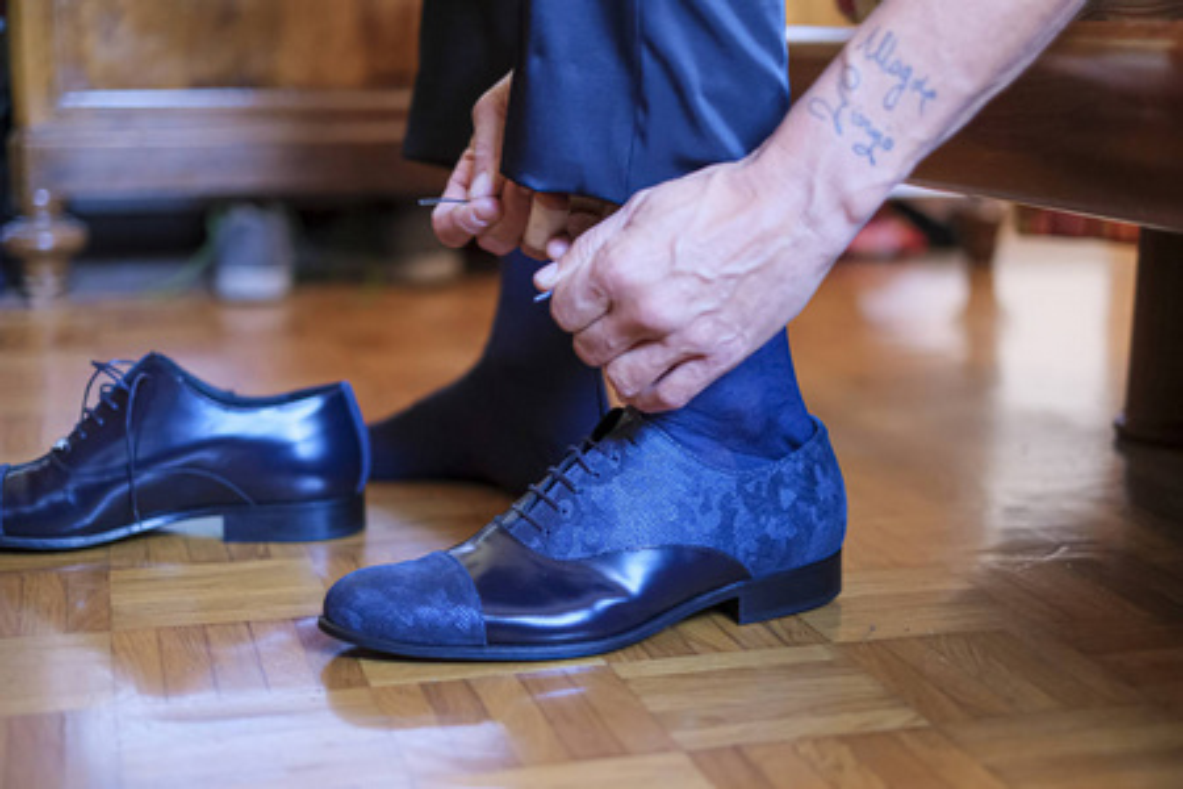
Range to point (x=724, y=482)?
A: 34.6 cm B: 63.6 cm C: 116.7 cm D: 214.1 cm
C

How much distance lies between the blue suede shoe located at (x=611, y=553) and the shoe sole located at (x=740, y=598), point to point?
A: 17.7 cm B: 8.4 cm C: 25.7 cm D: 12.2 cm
B

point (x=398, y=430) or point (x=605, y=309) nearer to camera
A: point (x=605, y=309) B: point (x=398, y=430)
A

